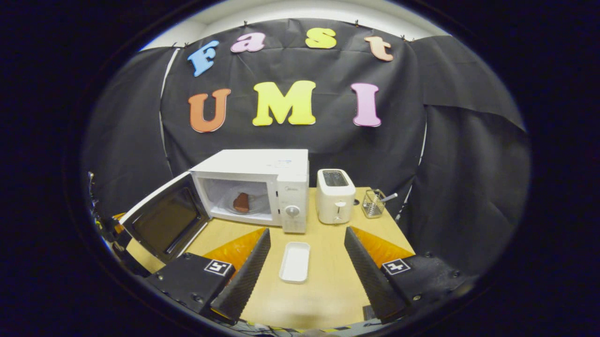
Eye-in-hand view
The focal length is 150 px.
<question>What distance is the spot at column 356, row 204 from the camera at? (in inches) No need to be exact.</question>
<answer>25 inches</answer>
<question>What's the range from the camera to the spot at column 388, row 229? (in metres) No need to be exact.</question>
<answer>0.46 metres</answer>
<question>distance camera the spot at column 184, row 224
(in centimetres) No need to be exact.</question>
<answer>37 centimetres</answer>
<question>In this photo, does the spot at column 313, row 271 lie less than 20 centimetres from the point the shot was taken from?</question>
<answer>no</answer>
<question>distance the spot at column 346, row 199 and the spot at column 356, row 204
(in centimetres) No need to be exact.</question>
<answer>19 centimetres</answer>
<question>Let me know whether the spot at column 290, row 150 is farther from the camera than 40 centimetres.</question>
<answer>yes</answer>
